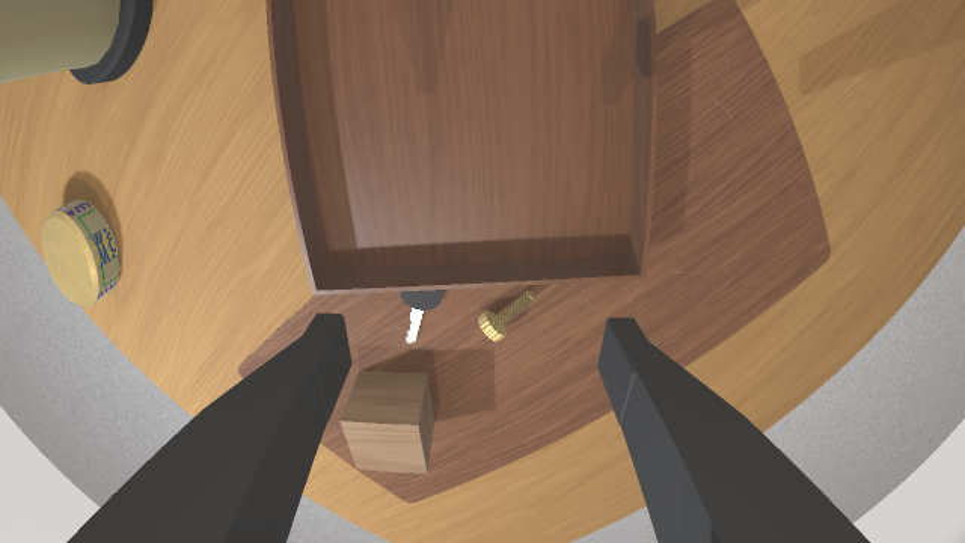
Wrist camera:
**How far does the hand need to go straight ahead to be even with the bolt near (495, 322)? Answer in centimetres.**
11.2cm.

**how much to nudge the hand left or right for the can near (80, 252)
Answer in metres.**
Left: 0.298m.

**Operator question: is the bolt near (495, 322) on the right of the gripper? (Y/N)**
Y.

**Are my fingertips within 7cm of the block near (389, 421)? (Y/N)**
N.

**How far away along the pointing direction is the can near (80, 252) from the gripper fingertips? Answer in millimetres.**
94mm.

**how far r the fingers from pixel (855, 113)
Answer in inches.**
12.0in.

